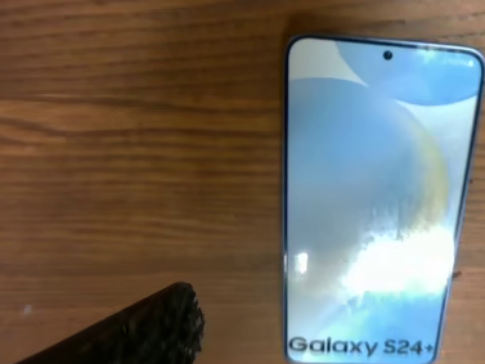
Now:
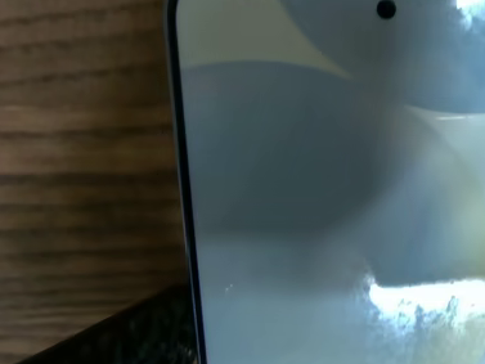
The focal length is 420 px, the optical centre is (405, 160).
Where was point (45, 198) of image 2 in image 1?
[219, 143]
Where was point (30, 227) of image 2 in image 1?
[209, 157]
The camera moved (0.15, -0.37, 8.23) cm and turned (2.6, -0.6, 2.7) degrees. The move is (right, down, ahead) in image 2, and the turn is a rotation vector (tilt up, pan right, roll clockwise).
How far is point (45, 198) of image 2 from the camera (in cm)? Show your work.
Match in image 1: (219, 143)
Lens distortion: too large to triangulate
Depth ~ 8.5 cm
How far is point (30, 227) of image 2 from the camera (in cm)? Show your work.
Match in image 1: (209, 157)
Lens distortion: too large to triangulate
Depth ~ 8.7 cm
